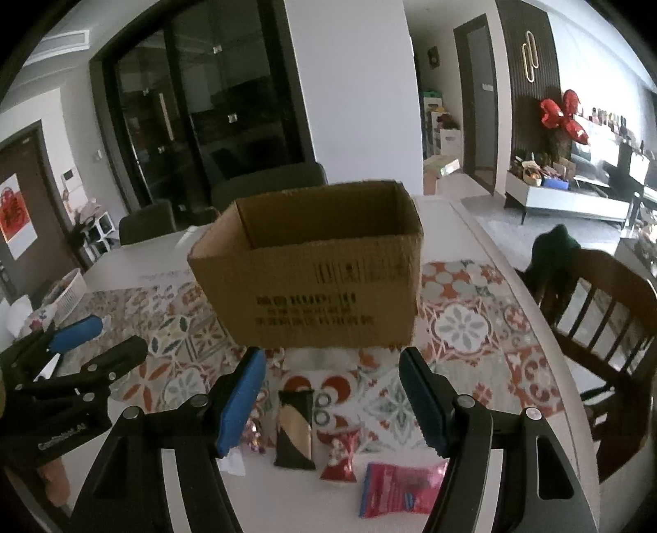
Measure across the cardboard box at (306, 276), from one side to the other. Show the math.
Real span: about 20.1 cm
Edges: (302, 188), (310, 346)
Apparent span = sqrt((310 - 302)^2 + (346 - 188)^2) = 158 px
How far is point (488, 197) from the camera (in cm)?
220.3
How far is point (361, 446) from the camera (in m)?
0.20
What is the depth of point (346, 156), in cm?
123.6
